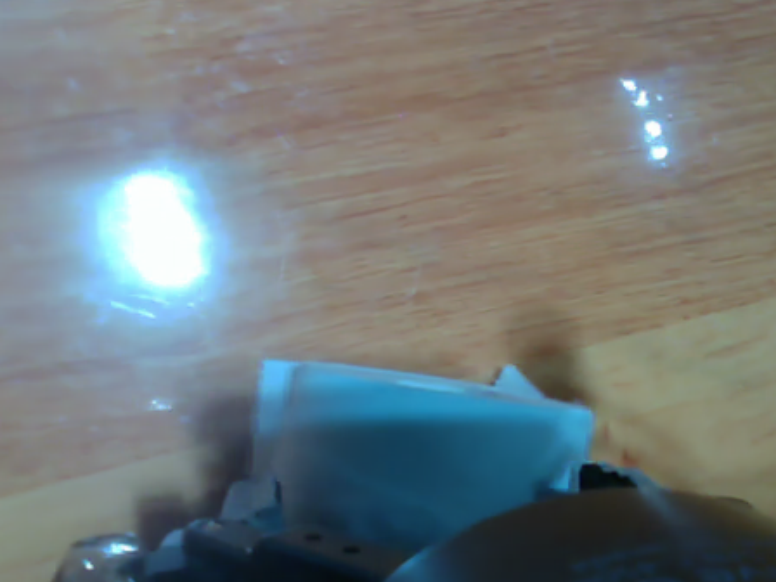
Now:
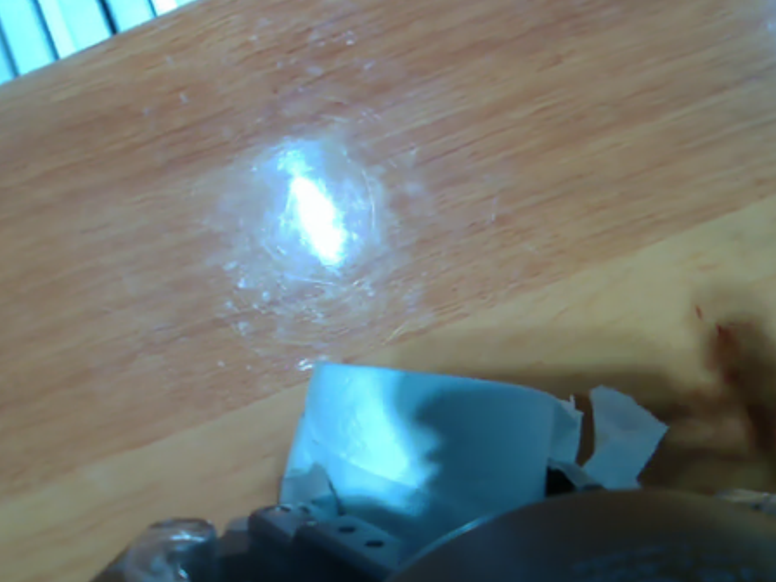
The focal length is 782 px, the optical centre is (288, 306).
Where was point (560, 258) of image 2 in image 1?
[477, 351]
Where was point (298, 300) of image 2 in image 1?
[171, 355]
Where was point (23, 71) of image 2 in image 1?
out of view
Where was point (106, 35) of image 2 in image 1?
out of view
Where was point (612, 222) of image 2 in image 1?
[535, 320]
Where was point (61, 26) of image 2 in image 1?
out of view
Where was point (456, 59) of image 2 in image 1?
[397, 109]
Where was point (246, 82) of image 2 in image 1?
[153, 81]
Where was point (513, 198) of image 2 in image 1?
[437, 275]
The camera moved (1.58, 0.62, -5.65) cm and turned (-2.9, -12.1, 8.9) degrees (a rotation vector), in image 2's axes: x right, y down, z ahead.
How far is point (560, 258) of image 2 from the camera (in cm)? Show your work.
Same point in image 1: (477, 351)
Lens distortion: small
Without the rotation = (477, 351) rotated by (2.9, 12.1, -8.9) degrees = (665, 268)
Disparity in x = 665 - 560 = 105 px
Pixels from centre = 665 - 288 = 377 px
Depth = (focal length · move right - pixels from centre · move ahead) / disparity = (782 · 1.58 - 377 · (-5.65)) / 105 = (1235.56 - (-2130.05)) / 105 = 3365.61 / 105 = 32.1 cm
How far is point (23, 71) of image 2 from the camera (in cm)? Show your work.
Same point in image 1: out of view, so can't triangulate
Estimated depth ≈ 33.6 cm
